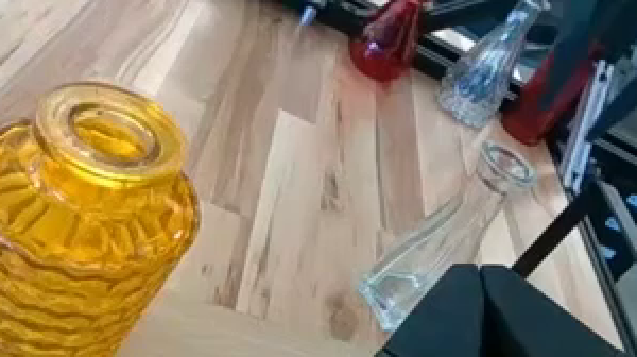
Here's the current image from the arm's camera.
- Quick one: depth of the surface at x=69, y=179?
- 0.212 m
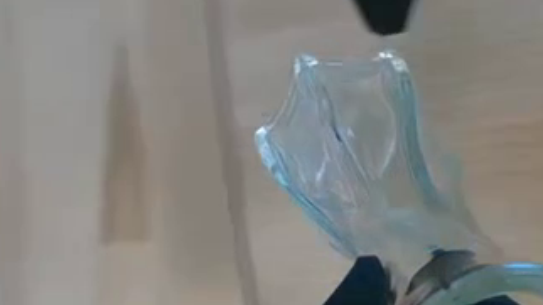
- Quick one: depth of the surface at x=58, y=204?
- 0.338 m
